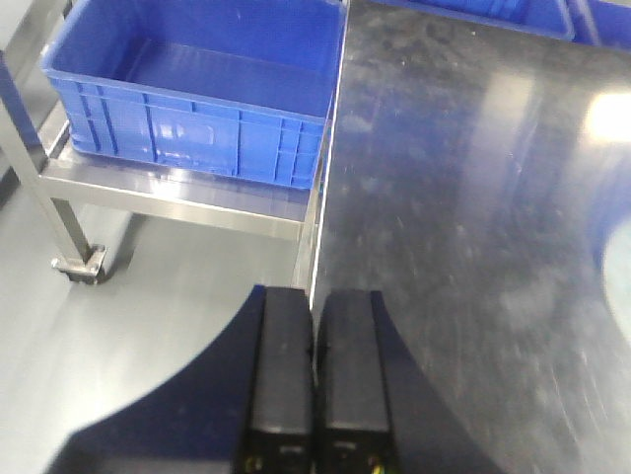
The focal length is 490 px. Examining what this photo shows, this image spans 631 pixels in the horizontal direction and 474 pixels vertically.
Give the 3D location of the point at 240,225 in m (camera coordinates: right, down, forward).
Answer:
(-0.109, 0.019, 0.835)

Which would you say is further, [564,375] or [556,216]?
[556,216]

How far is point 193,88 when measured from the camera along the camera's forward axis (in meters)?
0.988

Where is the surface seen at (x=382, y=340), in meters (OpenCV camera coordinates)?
(0.016, 0.026, 0.099)

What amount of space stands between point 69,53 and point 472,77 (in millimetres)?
636

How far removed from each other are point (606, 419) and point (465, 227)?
0.131 m

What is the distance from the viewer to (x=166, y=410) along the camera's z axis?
7.3 cm

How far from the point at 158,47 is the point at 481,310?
0.960 meters

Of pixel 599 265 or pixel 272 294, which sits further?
pixel 599 265

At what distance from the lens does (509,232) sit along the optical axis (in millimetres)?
329

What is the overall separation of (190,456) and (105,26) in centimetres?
97.0

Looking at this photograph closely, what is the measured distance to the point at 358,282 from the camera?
288 millimetres

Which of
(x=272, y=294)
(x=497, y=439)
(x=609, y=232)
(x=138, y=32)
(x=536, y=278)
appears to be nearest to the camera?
(x=272, y=294)

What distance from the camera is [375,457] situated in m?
0.079

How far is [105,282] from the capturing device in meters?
1.197

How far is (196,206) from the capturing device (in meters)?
0.815

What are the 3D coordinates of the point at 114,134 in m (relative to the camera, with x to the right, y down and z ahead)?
(-0.310, -0.131, 0.806)

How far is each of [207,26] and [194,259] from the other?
0.572m

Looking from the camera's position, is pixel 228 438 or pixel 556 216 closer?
pixel 228 438

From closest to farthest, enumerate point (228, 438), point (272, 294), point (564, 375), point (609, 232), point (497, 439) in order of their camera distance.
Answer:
1. point (228, 438)
2. point (272, 294)
3. point (497, 439)
4. point (564, 375)
5. point (609, 232)

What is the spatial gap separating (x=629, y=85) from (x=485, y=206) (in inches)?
9.03

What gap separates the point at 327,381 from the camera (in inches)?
3.52

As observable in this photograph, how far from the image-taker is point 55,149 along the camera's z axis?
845mm
